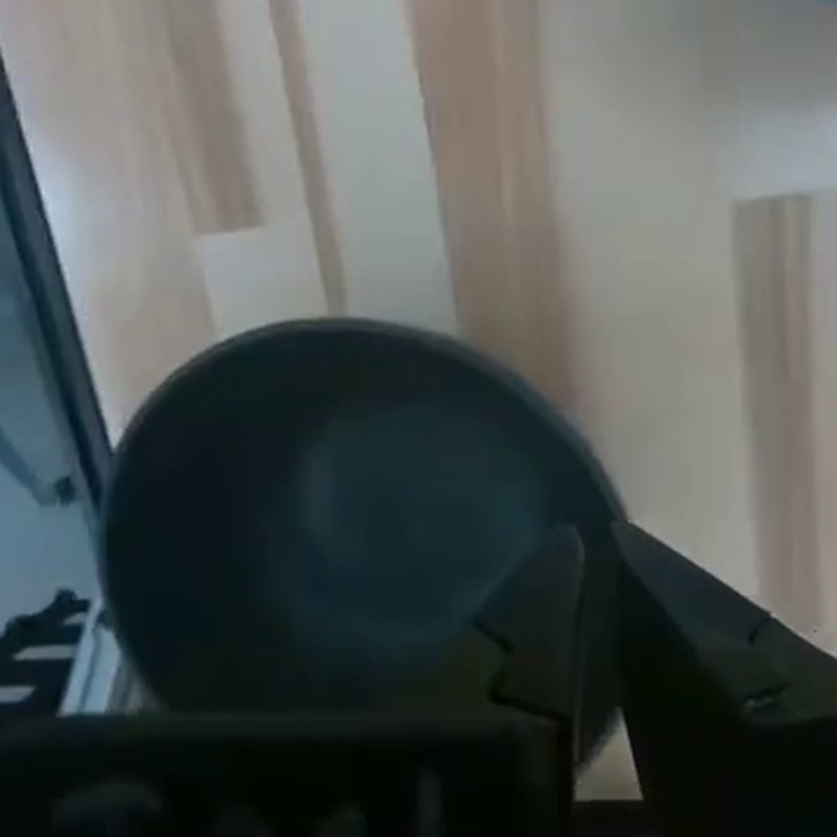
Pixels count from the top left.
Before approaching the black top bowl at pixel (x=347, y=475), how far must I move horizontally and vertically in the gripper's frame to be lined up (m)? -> left by 0.067 and down by 0.047
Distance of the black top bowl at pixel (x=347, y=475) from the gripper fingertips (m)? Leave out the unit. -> 0.153
